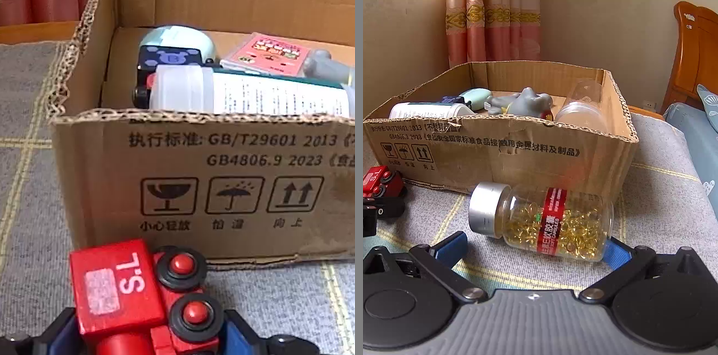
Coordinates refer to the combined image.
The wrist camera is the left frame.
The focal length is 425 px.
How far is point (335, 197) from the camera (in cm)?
15.7
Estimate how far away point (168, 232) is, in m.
0.17
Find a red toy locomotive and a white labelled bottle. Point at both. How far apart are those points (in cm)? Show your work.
Red toy locomotive: pixel (142, 311), depth ~ 13.6 cm
White labelled bottle: pixel (256, 98), depth ~ 14.7 cm
Gap in the image plane ~ 8.4 cm
Depth gap = 14.7 - 13.6 = 1.1 cm
Total distance = sqrt(gap in the image plane**2 + depth gap**2) = sqrt(8.4**2 + 1.1**2) = 8.5 cm
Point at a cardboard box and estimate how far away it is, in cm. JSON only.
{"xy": [299, 183], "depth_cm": 15.1}
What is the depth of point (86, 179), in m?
0.14
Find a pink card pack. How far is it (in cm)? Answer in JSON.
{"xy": [267, 51], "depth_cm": 28.6}
